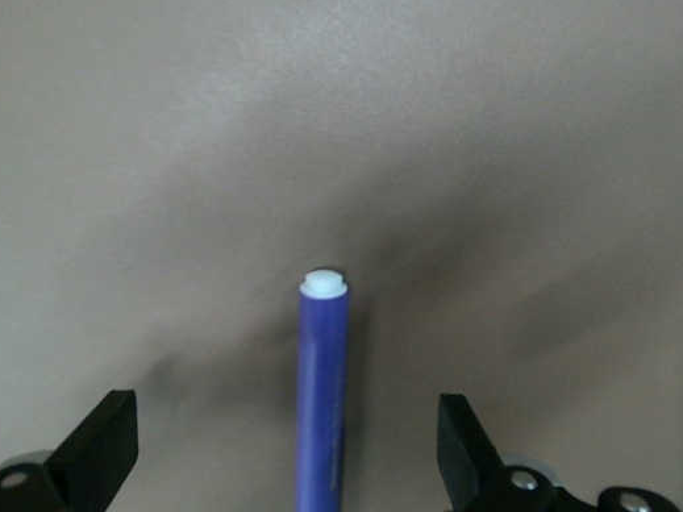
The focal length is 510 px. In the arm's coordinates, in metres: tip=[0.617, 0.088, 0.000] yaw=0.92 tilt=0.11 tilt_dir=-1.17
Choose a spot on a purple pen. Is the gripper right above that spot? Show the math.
Purple pen: pixel (320, 406)
Going straight down, the gripper lands at: (291, 396)
Offset right in the picture ≈ 0.009 m
Offset up in the picture ≈ -0.001 m
Picture right, in the arm's axes = (cos(yaw), sin(yaw)) = (cos(0.92), sin(0.92)) = (0.606, 0.796)
Picture up, in the arm's axes = (-sin(yaw), cos(yaw)) = (-0.796, 0.606)
Move = offset right · picture right + offset up · picture up = 0.009 · (0.606, 0.796) + (-0.001) · (-0.796, 0.606) = (0.006, 0.007) m
New position = tip + move = (0.617, 0.088) + (0.006, 0.007) = (0.623, 0.095) m
Length of the move = √(0.006² + 0.007²) = 0.009 m
Lined up (within 0.02 m)? 0.009 < 0.02, so yes
